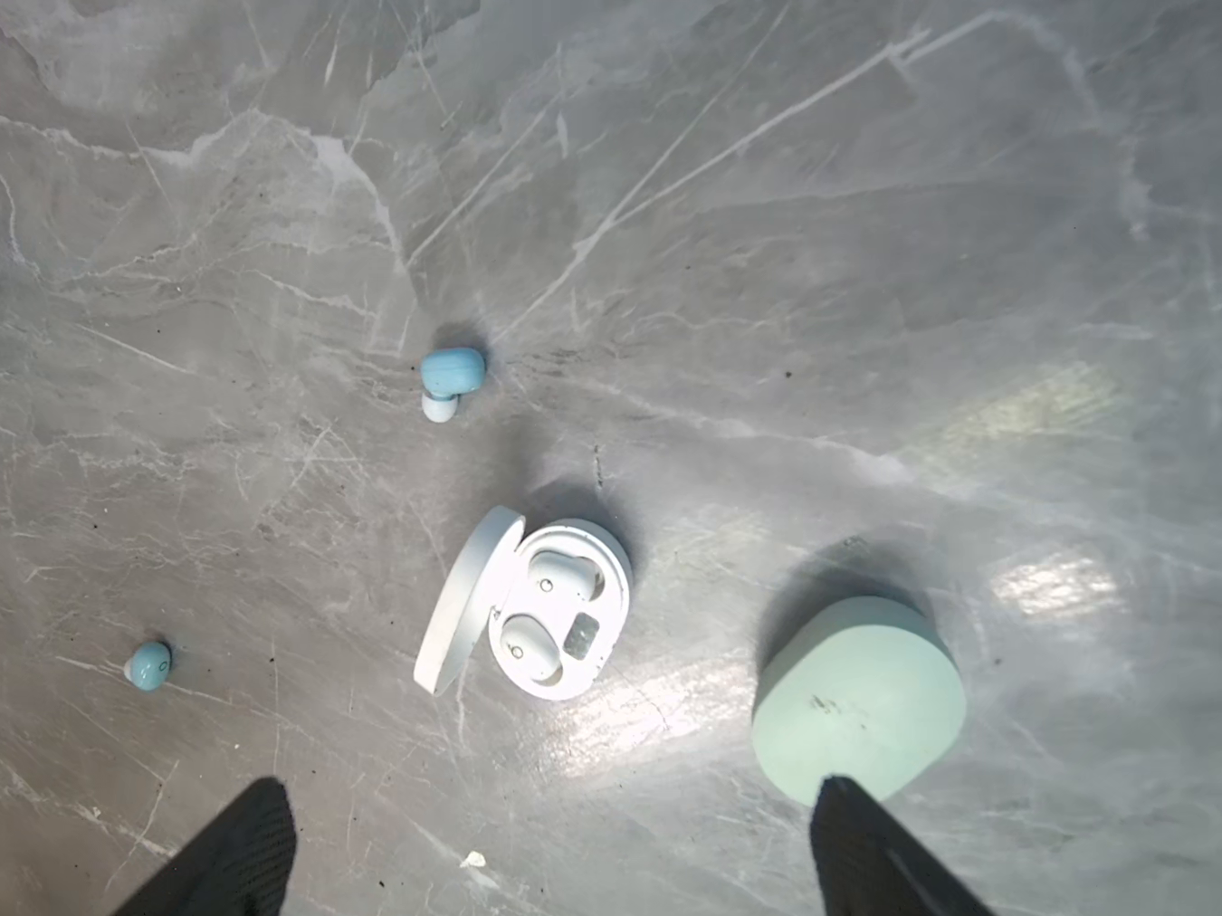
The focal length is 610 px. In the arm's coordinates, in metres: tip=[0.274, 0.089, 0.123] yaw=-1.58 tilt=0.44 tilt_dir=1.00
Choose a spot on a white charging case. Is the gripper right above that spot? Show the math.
White charging case: at (529, 607)
Spot straight below the gripper: (673, 544)
Error right in the picture ≈ -0.041 m
Error up in the picture ≈ -0.017 m
Picture right, in the arm's axes = (cos(yaw), sin(yaw)) = (cos(-1.58), sin(-1.58)) = (-0.009, -1.000)
Picture up, in the arm's axes = (-sin(yaw), cos(yaw)) = (1.000, -0.009)
Move = error right · picture right + error up · picture up = -0.041 · (-0.009, -1.000) + (-0.017) · (1.000, -0.009) = (-0.017, 0.041) m
Goal = tip + move = (0.274, 0.089) + (-0.017, 0.041) = (0.257, 0.130) m
Length of the move = √((-0.017)² + 0.041²) = 0.044 m
Lined up (within 0.02 m)? 0.044 ≥ 0.02, so no
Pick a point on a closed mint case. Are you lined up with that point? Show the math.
Closed mint case: at (859, 696)
Spot straight below the gripper: (673, 544)
Error right in the picture ≈ 0.055 m
Error up in the picture ≈ -0.022 m
Picture right, in the arm's axes = (cos(yaw), sin(yaw)) = (cos(-1.58), sin(-1.58)) = (-0.009, -1.000)
Picture up, in the arm's axes = (-sin(yaw), cos(yaw)) = (1.000, -0.009)
Move = error right · picture right + error up · picture up = 0.055 · (-0.009, -1.000) + (-0.022) · (1.000, -0.009) = (-0.022, -0.055) m
Goal = tip + move = (0.274, 0.089) + (-0.022, -0.055) = (0.252, 0.034) m
Length of the move = √((-0.022)² + (-0.055)²) = 0.059 m
Lined up (within 0.02 m)? 0.059 ≥ 0.02, so no
